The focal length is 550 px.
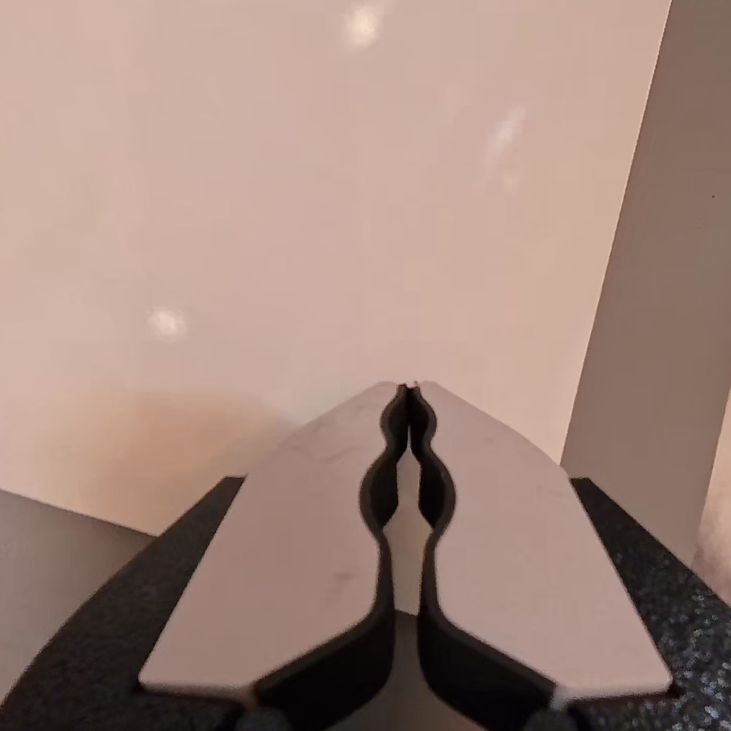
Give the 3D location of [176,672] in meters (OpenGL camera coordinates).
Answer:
(-0.022, -0.036, -0.062)

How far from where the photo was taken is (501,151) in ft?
0.610

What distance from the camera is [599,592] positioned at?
68 mm

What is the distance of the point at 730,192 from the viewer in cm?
26.0

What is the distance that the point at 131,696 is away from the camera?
6.0 cm

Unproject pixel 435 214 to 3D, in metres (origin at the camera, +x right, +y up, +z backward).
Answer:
(0.022, 0.043, -0.168)

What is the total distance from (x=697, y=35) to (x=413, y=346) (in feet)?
0.746

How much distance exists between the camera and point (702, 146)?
0.252m

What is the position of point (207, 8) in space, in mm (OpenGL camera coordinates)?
(-36, 82, -144)

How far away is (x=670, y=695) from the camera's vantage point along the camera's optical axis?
0.055 metres

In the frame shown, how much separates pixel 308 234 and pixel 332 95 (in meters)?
0.040

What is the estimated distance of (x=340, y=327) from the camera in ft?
0.479

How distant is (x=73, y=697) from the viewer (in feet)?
0.198

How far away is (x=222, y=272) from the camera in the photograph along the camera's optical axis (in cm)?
13.4

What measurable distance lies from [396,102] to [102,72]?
0.076 meters
